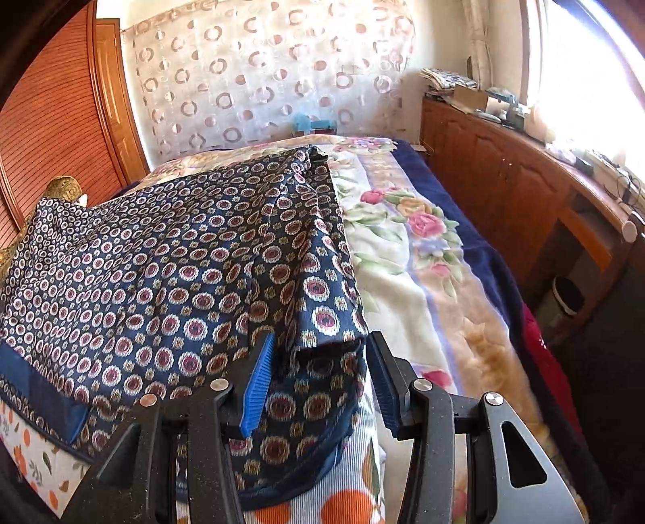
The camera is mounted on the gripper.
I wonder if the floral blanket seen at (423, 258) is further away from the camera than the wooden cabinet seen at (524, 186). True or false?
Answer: false
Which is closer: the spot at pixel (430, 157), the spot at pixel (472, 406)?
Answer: the spot at pixel (472, 406)
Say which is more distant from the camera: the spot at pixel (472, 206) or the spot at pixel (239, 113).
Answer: the spot at pixel (239, 113)
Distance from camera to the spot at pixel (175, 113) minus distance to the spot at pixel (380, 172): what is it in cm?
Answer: 55.0 centimeters
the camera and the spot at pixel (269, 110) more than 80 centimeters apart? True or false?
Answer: true
